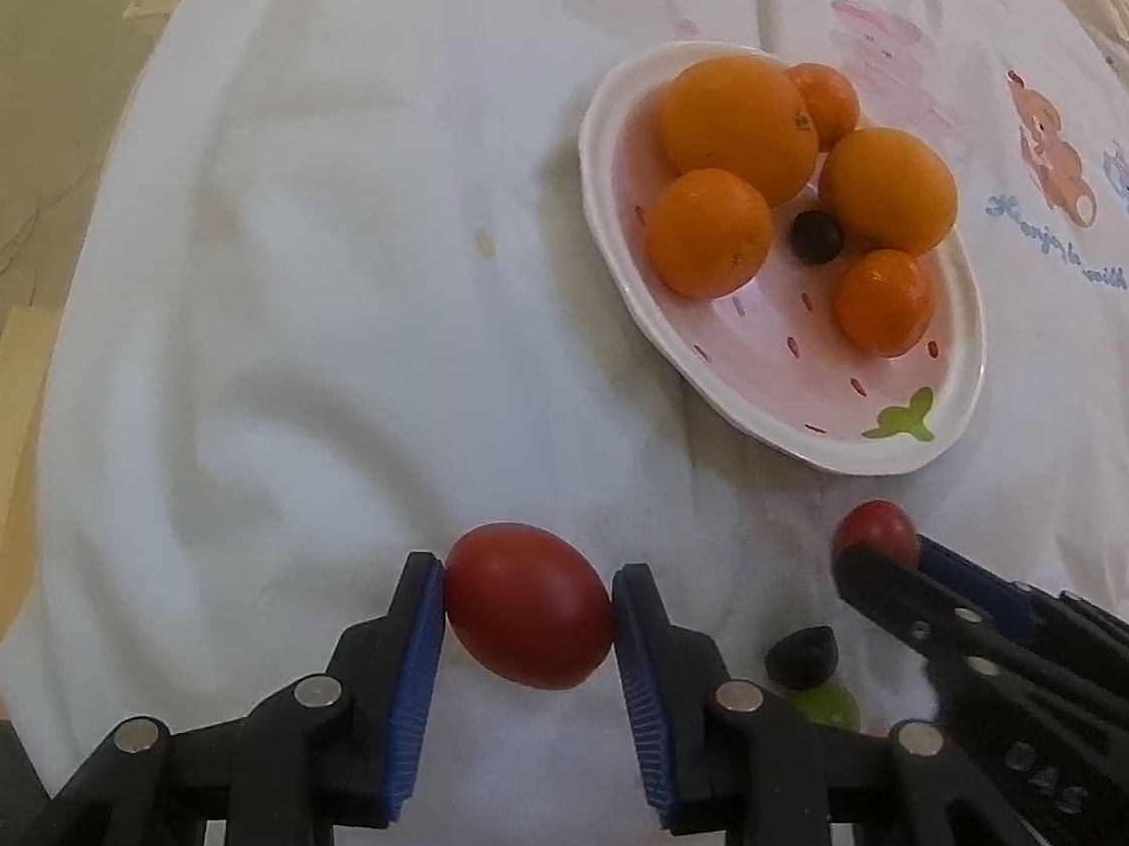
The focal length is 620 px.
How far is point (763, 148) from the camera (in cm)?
19.0
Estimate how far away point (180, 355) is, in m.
0.173
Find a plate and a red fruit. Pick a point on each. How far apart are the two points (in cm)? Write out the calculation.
Plate: pixel (770, 356), depth ≈ 21.8 cm
Red fruit: pixel (524, 600), depth ≈ 11.2 cm
Gap in the image plane ≈ 10.9 cm
Depth gap = 21.8 - 11.2 = 10.6 cm
Total distance = √(gap in the image plane² + depth gap²) = √(10.9² + 10.6²) = 15.2 cm
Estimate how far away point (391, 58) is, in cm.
18.3
